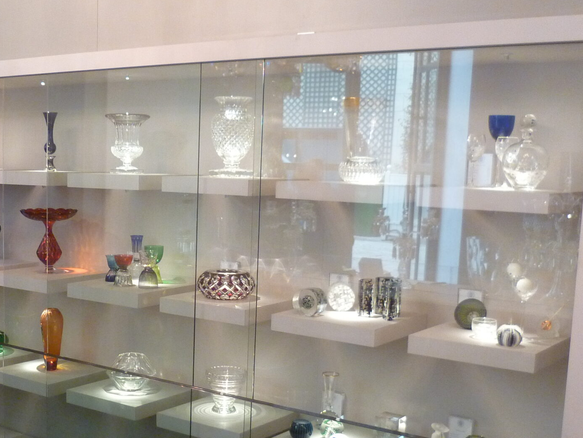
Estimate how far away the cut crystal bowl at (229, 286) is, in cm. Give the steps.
Endpoints: (196, 284), (255, 284)
Real size ≈ 23.8 cm
Apparent size = 255 − 196 = 59 px
Focal length ≈ 870 px
Distance = focal length × real size ÷ apparent size = 870 × 23.8 ÷ 59 = 350.9 cm
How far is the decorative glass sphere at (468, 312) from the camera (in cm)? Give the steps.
Endpoints: (456, 323), (481, 301)
Real size ≈ 11.5 cm
Apparent size = √((481 − 456)² + (323 − 301)²) = 33 px
Distance = focal length × real size ÷ apparent size = 870 × 11.5 ÷ 33 = 303.2 cm
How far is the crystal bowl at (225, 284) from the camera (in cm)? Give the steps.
Endpoints: (196, 284), (255, 284)
Real size ≈ 23.8 cm
Apparent size = 255 − 196 = 59 px
Distance = focal length × real size ÷ apparent size = 870 × 23.8 ÷ 59 = 350.9 cm
